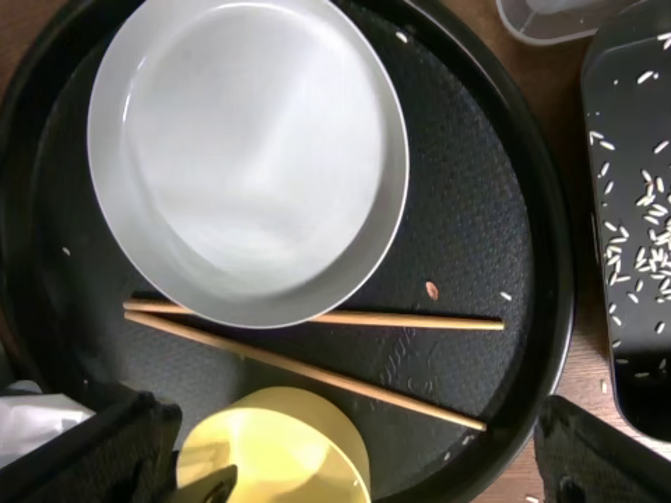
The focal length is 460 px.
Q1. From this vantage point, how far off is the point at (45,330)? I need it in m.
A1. 0.333 m

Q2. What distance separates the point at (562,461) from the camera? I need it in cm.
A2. 8.2 cm

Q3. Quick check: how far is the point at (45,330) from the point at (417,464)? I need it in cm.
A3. 27.7 cm

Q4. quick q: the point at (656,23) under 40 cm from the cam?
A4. Yes

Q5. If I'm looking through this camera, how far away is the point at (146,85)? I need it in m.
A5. 0.262 m

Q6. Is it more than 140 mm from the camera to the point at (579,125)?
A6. Yes

